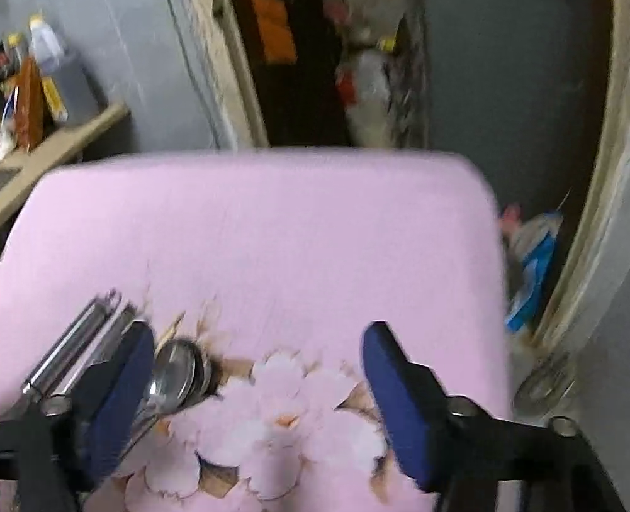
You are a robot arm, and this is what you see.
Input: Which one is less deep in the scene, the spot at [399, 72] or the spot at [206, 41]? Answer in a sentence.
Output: Of the spot at [399, 72] and the spot at [206, 41], the one in front from the camera's view is the spot at [206, 41].
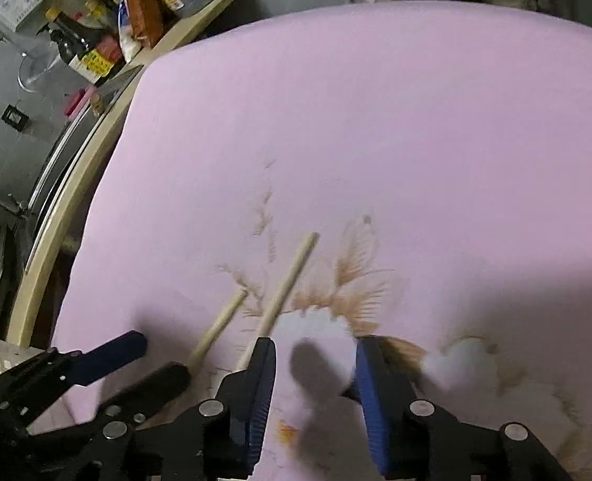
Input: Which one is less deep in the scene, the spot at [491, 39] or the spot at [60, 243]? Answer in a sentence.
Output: Of the spot at [491, 39] and the spot at [60, 243], the one in front from the camera's view is the spot at [491, 39].
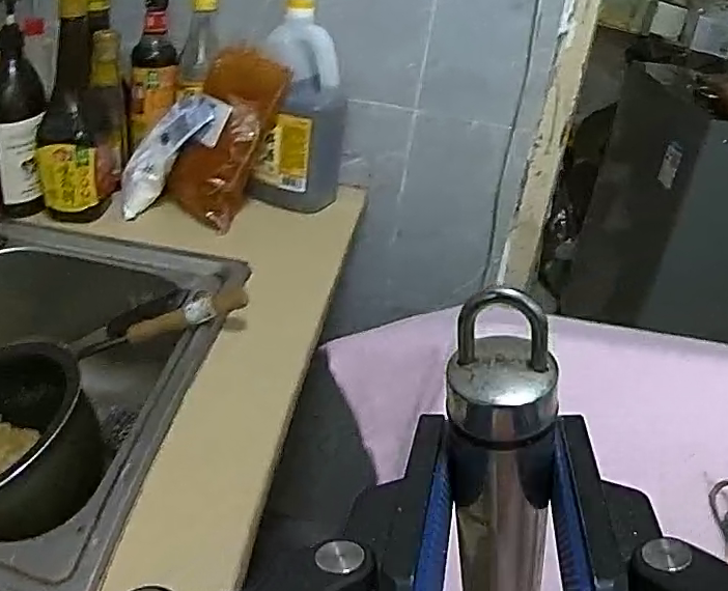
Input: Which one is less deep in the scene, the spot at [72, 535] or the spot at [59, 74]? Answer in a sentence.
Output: Of the spot at [72, 535] and the spot at [59, 74], the one in front from the camera's view is the spot at [72, 535].
